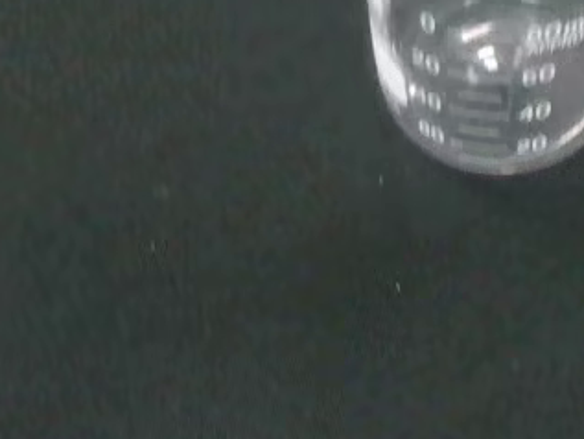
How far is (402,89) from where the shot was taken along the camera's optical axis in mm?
216

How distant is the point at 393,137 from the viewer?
0.772 feet

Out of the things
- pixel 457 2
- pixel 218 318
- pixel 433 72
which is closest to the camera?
pixel 457 2

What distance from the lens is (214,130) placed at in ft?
0.793

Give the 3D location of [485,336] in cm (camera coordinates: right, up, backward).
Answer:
(3.6, -2.2, -21.4)

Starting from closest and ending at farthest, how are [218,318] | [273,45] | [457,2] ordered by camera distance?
[457,2], [218,318], [273,45]

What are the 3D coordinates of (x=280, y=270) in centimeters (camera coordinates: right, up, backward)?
(-0.2, -1.0, -22.5)

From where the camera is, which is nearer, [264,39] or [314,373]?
[314,373]

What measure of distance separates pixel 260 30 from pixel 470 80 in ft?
0.221

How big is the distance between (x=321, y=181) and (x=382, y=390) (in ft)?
0.152

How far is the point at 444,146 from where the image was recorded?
0.734 feet

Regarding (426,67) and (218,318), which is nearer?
(426,67)

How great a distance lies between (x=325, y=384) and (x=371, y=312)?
17 millimetres

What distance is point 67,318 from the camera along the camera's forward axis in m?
0.226

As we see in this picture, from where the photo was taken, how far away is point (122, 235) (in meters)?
0.233

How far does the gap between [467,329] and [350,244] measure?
0.093 ft

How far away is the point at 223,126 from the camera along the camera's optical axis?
0.792 feet

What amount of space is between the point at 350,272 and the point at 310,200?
1.8 centimetres

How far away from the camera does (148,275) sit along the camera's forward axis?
8.98 inches

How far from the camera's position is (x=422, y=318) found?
0.713 feet

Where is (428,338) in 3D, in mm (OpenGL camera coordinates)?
(26, -23, -215)

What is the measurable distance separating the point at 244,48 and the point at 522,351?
0.090 metres

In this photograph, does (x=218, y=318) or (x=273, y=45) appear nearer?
(x=218, y=318)
